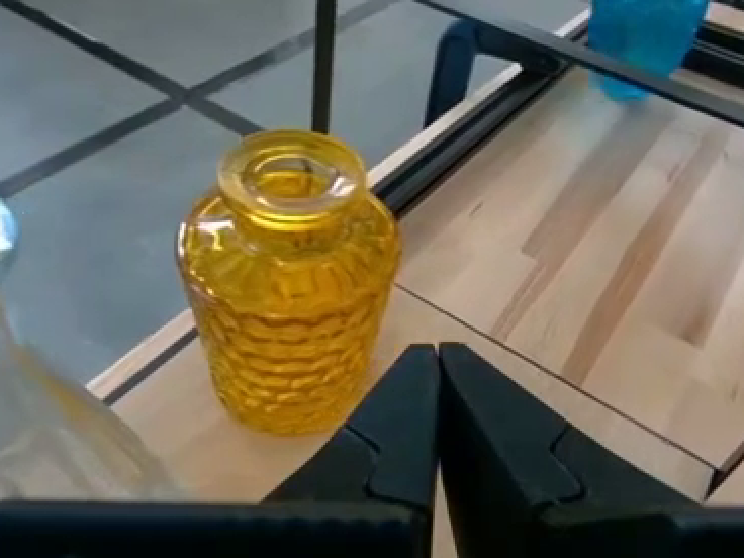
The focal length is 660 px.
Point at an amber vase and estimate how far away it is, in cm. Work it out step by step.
Location: (288, 286)
Opposite edges: (193, 311), (400, 249)
Size in pixels = √((400 - 193)² + (311 - 249)²) = 216 px
Actual size ≈ 6.9 cm
Distance from the camera = focal length · actual size / size in pixels = 660 · 6.9 / 216 = 21.1 cm
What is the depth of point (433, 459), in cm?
6.8
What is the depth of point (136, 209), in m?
1.681
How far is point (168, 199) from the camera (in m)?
1.725
